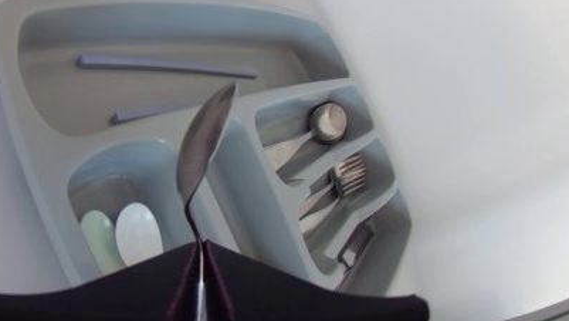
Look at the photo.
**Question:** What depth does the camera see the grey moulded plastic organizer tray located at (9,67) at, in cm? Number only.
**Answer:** 9.4

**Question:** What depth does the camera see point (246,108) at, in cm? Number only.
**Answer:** 19.3

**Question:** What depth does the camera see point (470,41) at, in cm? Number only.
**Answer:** 52.9

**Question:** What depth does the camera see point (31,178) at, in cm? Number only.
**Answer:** 9.4

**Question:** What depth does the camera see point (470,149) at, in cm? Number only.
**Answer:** 59.2

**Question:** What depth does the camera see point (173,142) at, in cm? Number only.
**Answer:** 14.6

